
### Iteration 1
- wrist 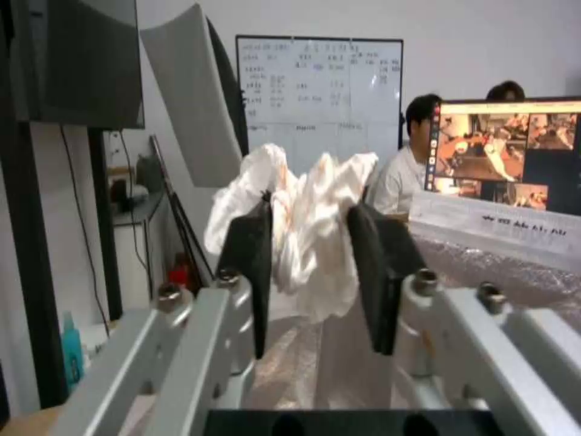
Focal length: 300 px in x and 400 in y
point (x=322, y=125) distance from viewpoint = 3.01 m

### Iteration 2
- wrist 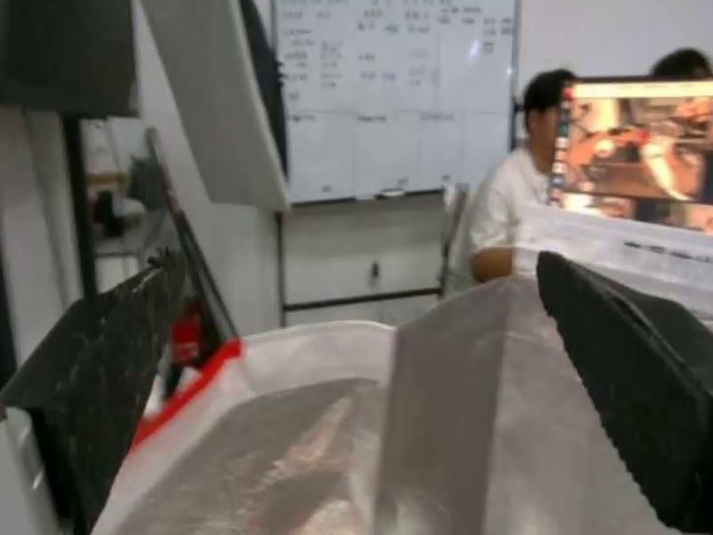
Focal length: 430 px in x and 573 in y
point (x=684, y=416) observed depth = 0.08 m
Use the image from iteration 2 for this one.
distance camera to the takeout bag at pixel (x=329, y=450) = 0.30 m
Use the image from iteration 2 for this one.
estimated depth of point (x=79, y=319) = 0.08 m
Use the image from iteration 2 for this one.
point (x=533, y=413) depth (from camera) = 0.31 m
